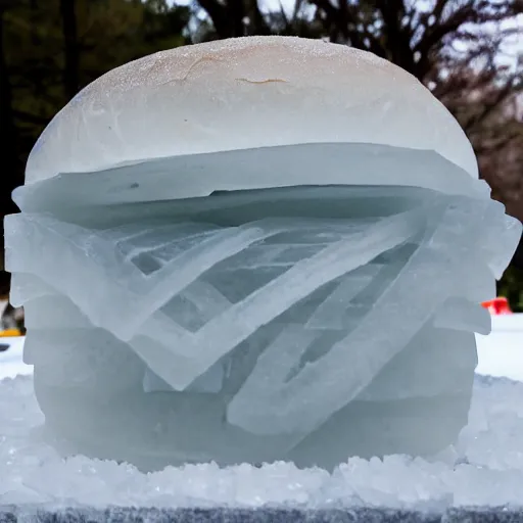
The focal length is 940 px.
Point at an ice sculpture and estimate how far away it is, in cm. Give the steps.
Position in the image: (254, 257)
Edges: (13, 270), (516, 241)
Apparent size = sqrt((516 - 13)^2 + (270 - 241)^2) = 504 px
Physical size ≈ 58.8 cm
Distance = focal length * physical size / apparent size = 940 * 58.8 / 504 = 109.7 cm
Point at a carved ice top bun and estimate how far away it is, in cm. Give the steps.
Position in the image: (246, 107)
Edges: (53, 120), (433, 98)
Apparent size = sqrt((433 - 53)^2 + (120 - 98)^2) = 381 px
Physical size ≈ 43.4 cm
Distance = focal length * physical size / apparent size = 940 * 43.4 / 381 = 107.1 cm
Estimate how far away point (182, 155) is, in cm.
106.3
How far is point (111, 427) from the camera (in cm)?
112.9
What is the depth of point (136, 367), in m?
1.115
